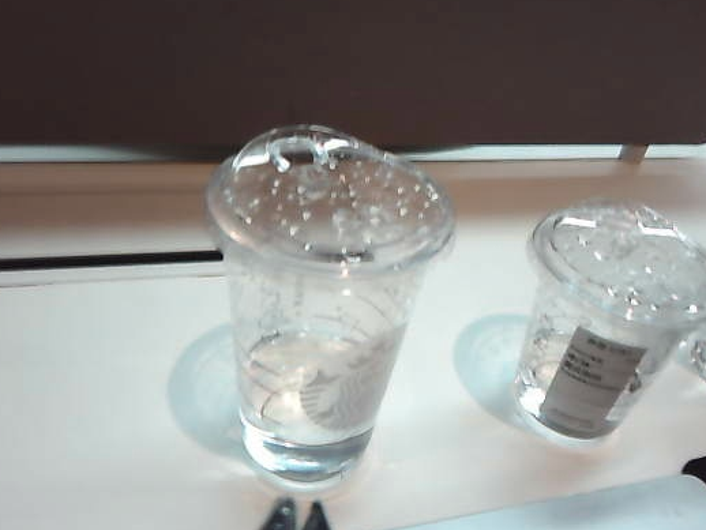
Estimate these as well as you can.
> Any idea how far the coffee cup at pixel (327, 307) is from the lid at pixel (330, 200)? No need to be exact. Say it as you would aloud.
forty-one millimetres
> Any idea how far the labelled neighbour at pixel (616, 322) is from the point at (327, 338)? No need to be exact. Say it as you would aloud.
one hundred thirty-five millimetres
> Any idea how far the point at (6, 94) is from the point at (558, 523)? No need to be exact. Say it as you would aloud.
four hundred sixty-seven millimetres
